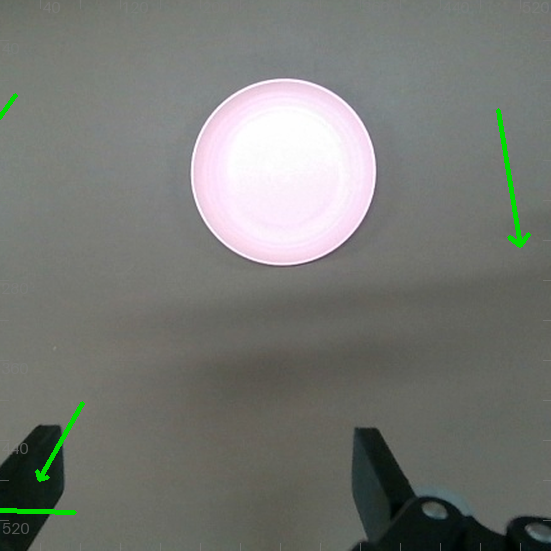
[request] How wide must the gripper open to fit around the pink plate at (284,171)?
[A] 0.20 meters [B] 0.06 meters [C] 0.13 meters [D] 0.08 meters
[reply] A
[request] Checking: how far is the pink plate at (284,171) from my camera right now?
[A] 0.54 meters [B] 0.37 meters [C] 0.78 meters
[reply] A
